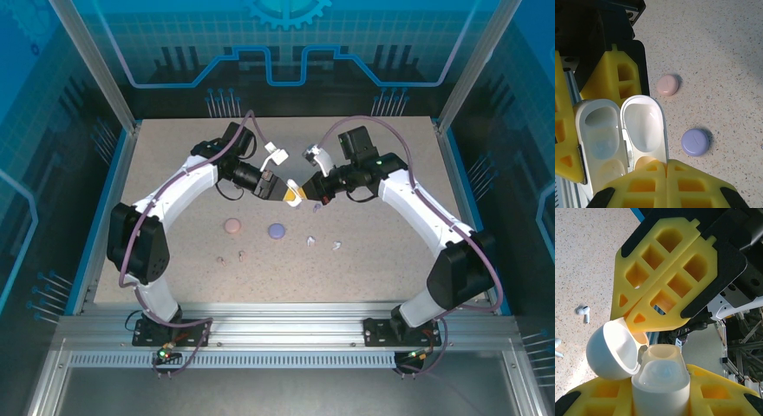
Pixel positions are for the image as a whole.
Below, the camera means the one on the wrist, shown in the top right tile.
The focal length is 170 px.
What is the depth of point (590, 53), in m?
0.102
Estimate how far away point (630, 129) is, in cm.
8.5
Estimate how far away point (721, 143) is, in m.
0.293
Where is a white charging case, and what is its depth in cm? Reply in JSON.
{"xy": [603, 138], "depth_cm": 8.4}
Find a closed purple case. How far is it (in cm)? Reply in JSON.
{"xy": [695, 141], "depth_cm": 29.3}
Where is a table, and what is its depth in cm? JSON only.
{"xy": [733, 65], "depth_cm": 33.3}
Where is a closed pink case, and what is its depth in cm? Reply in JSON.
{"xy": [667, 85], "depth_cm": 36.0}
